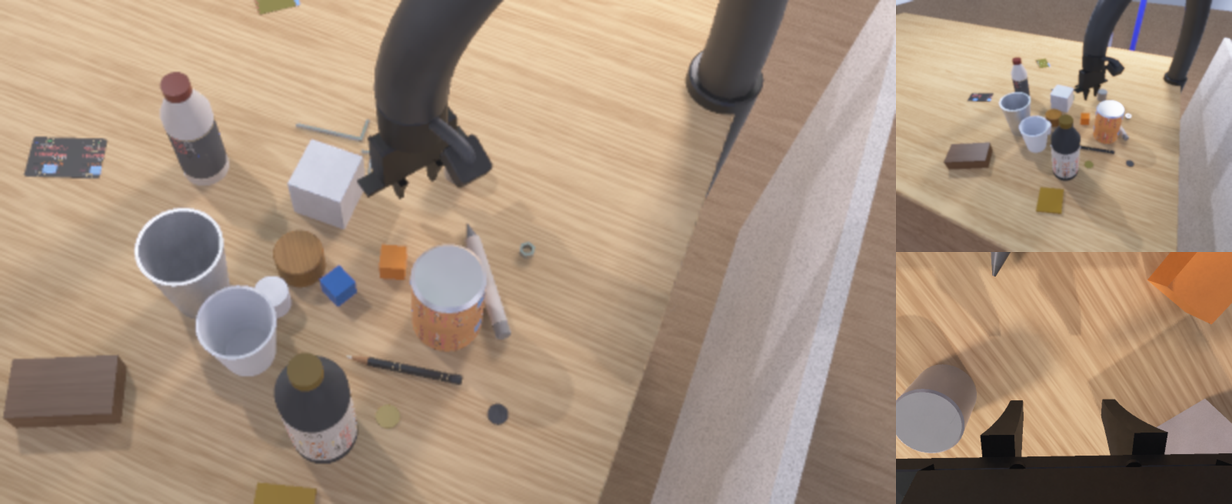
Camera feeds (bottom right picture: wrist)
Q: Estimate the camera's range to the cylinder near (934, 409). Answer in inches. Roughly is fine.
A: Roughly 6in.
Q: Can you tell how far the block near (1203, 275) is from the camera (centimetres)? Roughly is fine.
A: Roughly 14cm.
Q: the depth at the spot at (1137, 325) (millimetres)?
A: Roughly 174mm.
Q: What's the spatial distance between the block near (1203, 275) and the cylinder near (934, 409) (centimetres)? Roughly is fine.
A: Roughly 13cm.
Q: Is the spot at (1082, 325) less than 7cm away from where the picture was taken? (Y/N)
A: N.
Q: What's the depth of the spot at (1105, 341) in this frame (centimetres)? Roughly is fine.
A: Roughly 18cm.
